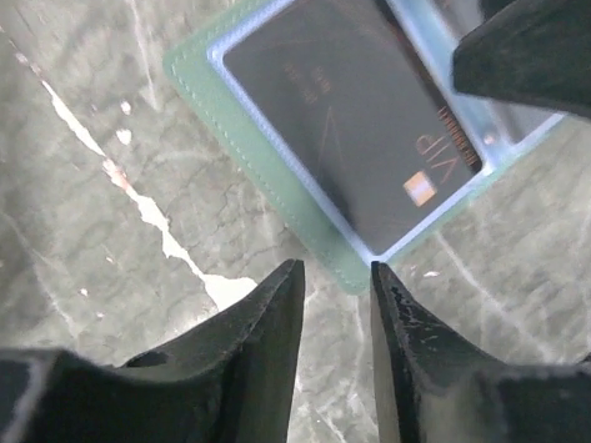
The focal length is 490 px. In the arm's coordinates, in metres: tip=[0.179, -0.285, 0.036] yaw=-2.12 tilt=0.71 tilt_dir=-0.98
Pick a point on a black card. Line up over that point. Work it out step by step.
Black card: pixel (330, 70)
Going straight down, the gripper lands at: (335, 250)
Error right in the picture ≈ -0.001 m
Error up in the picture ≈ 0.061 m
Picture right, in the arm's axes = (cos(yaw), sin(yaw)) = (cos(-2.12), sin(-2.12)) = (-0.522, -0.853)
Picture up, in the arm's axes = (-sin(yaw), cos(yaw)) = (0.853, -0.522)
Move = error right × picture right + error up × picture up = -0.001 × (-0.522, -0.853) + 0.061 × (0.853, -0.522) = (0.053, -0.031) m
New position = tip + move = (0.179, -0.285) + (0.053, -0.031) = (0.232, -0.316) m
Distance to move = √(0.053² + (-0.031)²) = 0.061 m
Lined up before the move (within 0.02 m)? 0.061 ≥ 0.02, so no
